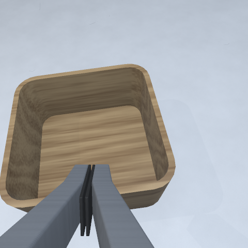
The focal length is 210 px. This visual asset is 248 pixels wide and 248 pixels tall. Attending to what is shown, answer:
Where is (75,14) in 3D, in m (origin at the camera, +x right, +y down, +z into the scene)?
(-0.105, -0.237, 0.442)

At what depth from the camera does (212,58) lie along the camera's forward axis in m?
0.360

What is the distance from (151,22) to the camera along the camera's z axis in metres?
0.419

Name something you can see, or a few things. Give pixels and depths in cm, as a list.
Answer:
- bin (86, 134): 28.2 cm

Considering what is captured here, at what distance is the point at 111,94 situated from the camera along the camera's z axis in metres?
0.280

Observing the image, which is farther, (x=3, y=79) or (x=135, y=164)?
(x=3, y=79)

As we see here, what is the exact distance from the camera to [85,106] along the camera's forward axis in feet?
0.960

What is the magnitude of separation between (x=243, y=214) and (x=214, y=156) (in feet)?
0.227

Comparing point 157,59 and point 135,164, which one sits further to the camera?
point 157,59

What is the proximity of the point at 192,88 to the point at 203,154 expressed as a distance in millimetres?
111

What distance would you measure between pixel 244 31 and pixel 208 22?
0.065 metres

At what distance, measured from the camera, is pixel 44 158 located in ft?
0.867

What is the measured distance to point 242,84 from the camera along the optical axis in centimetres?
32.8

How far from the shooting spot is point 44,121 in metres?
0.294

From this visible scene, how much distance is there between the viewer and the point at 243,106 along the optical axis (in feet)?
1.006

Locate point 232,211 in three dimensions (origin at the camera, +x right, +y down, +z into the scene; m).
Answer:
(0.118, 0.095, 0.233)

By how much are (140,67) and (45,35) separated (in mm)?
266
